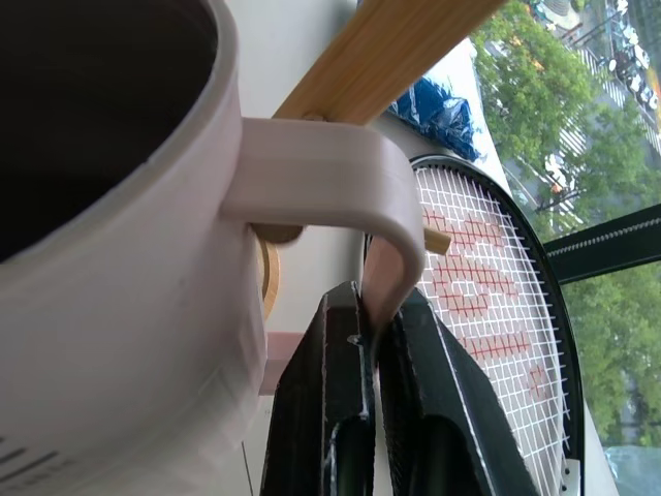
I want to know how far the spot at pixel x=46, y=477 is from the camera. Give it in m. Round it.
0.07 m

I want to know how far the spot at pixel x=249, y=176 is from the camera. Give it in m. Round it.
0.06 m

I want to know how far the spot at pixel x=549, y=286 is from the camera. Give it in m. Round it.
0.38 m

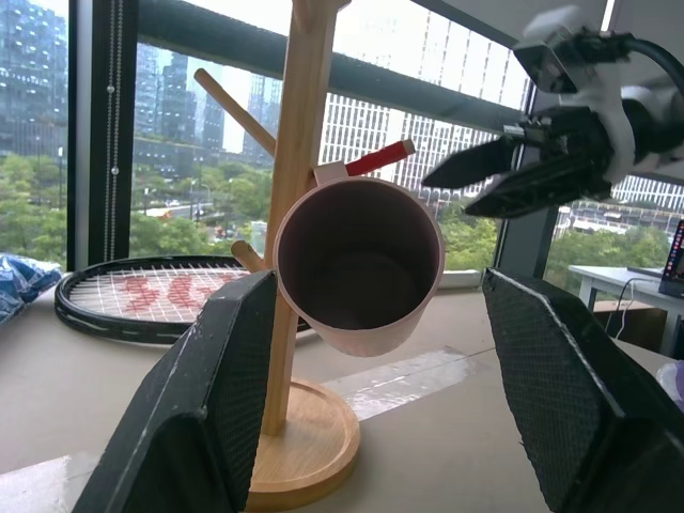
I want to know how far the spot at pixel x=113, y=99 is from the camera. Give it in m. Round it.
0.65 m

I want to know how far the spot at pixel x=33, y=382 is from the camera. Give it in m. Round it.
0.29 m

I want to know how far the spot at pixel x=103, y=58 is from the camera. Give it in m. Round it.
0.62 m

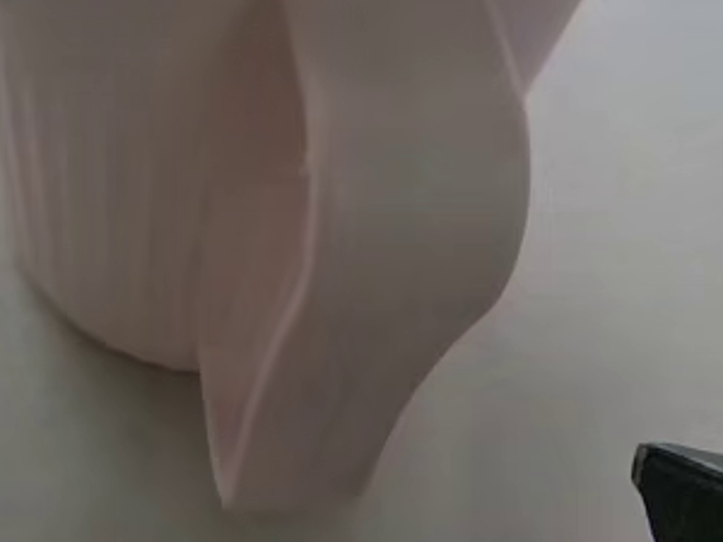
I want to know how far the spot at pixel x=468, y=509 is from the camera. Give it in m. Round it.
0.13 m

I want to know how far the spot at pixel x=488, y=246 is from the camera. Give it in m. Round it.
0.08 m

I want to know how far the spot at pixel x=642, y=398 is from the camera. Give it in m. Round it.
0.15 m

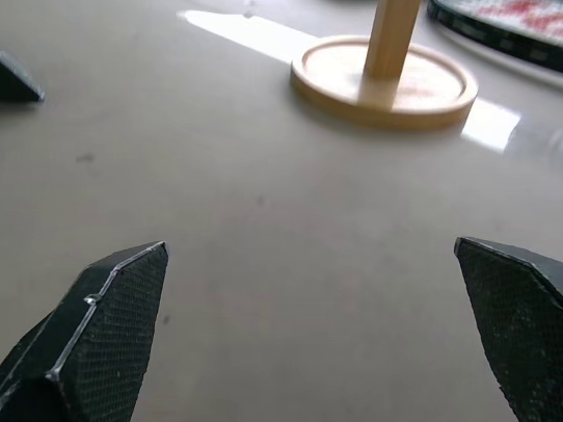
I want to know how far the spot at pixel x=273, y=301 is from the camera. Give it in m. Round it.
0.14 m

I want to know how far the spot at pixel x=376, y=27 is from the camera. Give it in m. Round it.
0.25 m

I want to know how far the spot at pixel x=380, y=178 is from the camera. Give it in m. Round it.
0.20 m

